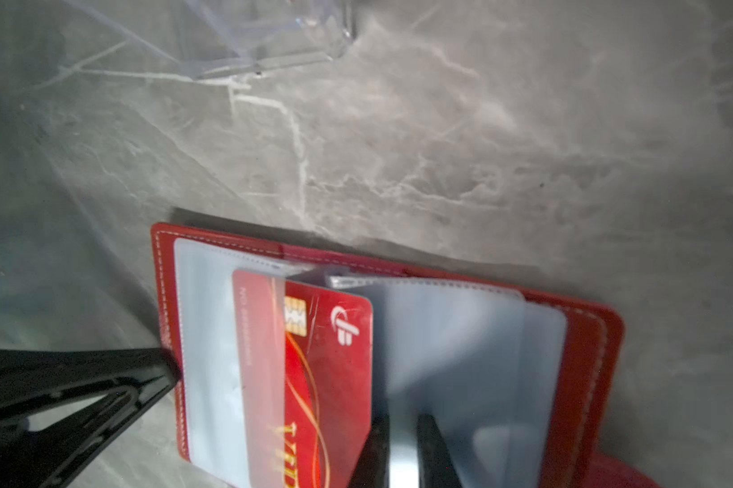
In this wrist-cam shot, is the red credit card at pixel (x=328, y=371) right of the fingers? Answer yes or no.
no

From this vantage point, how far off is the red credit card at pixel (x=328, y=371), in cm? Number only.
8.8

